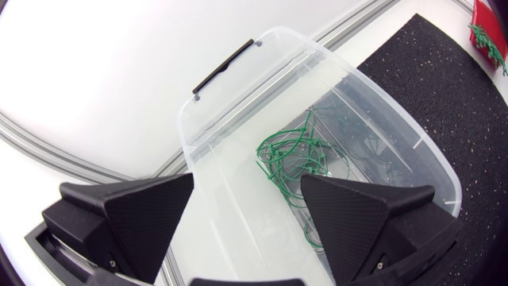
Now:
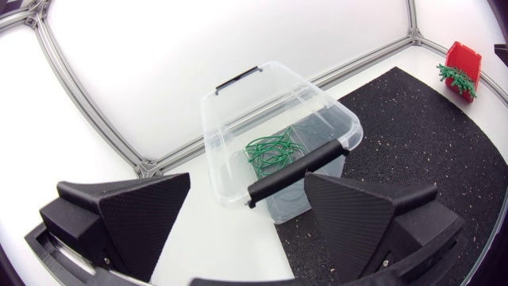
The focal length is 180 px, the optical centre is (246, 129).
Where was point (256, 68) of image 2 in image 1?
[252, 43]
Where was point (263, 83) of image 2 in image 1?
[267, 63]
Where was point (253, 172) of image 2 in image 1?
[276, 190]
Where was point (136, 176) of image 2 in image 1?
hidden
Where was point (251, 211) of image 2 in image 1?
[283, 238]
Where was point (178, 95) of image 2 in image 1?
[145, 102]
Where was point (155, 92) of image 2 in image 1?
[116, 109]
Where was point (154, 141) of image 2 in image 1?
[140, 160]
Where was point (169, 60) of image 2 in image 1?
[115, 64]
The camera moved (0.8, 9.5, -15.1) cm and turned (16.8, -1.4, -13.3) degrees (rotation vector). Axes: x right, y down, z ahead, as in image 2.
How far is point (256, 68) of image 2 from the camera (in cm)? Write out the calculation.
Match in image 1: (252, 43)
Lens distortion: too large to triangulate
Depth: about 38.3 cm
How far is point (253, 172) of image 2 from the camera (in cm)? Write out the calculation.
Match in image 1: (276, 190)
Lens distortion: small
With the camera's turn undone = (276, 190) rotated by (-16.8, 1.4, 13.3) degrees = (262, 265)
Disparity in y = 265 - 172 = 93 px
Pixels from centre = 265 - 129 = 136 px
Depth = (focal length * move down - pixels from centre * move ahead) / disparity = (180 * 9.5 - 136 * (-15.1)) / 93 = (1710 - (-2053.6)) / 93 = 3763.6 / 93 = 40.5 cm
